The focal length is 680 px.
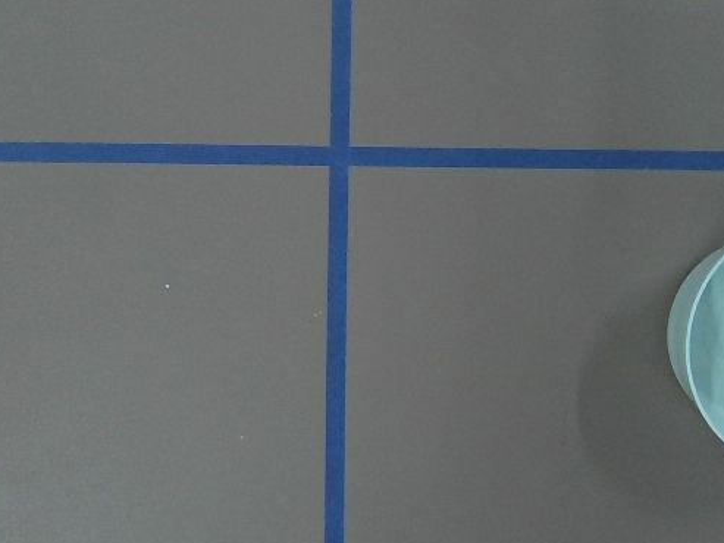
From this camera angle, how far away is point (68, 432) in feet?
1.024

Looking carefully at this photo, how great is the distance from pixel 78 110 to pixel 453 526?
9.93 inches

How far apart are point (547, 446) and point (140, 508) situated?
188mm

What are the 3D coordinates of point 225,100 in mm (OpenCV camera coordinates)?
(-60, -76, 302)

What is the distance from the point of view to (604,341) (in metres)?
0.313

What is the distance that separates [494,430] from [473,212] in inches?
3.98

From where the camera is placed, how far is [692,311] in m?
0.287

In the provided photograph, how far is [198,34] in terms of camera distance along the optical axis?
300 mm

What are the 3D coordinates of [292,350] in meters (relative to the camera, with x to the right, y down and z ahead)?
(-0.031, 0.036, 0.311)

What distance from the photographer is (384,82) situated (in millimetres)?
301

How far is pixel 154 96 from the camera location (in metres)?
0.302

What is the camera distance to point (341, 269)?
0.309 m

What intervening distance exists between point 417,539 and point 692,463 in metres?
0.134

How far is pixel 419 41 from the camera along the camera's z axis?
300 mm

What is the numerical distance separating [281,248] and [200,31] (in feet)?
0.335

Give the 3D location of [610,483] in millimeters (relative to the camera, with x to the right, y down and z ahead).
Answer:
(116, 99, 318)

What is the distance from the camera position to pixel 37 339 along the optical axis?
1.014ft

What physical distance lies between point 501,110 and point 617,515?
196mm
